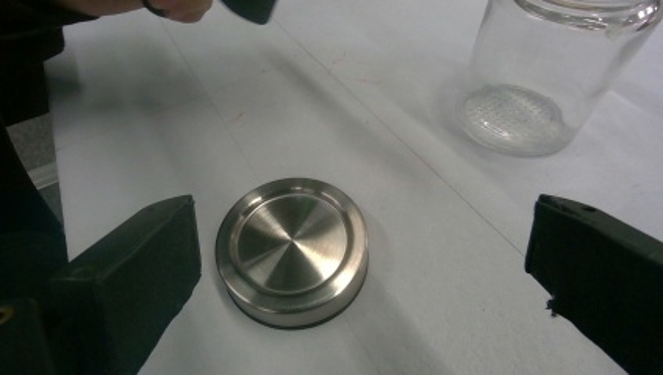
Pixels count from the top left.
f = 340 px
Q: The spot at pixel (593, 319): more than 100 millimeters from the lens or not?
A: No.
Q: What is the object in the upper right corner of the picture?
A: It is a clear glass jar.
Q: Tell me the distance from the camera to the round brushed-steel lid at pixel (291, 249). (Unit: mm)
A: 156 millimeters.
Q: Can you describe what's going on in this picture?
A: A round brushed-metal lid rests on a white surface between the two dark jaws of a gripper. A clear glass jar stands at the upper right, and part of someone's hand is visible at the top left. Faint creases and a few reddish marks run across the white surface.
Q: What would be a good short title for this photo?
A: Metal lid between gripper jaws
